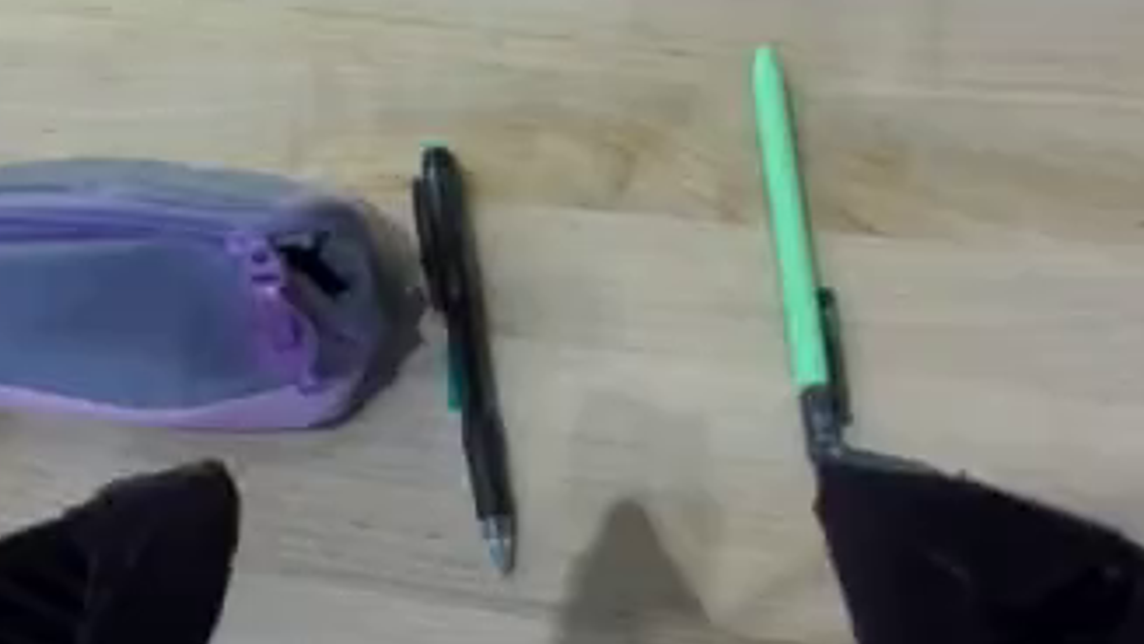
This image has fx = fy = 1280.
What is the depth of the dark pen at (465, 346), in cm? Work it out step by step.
Actual size ≈ 14.4 cm
Edge pixels: (429, 148), (506, 572)
Apparent size = √((506 − 429)² + (572 − 148)²) = 431 px
Distance from the camera = focal length × actual size ÷ apparent size = 1280 × 14.4 ÷ 431 = 42.8 cm
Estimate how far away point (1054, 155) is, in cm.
39.8
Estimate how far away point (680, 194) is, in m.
0.423
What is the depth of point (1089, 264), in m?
0.392
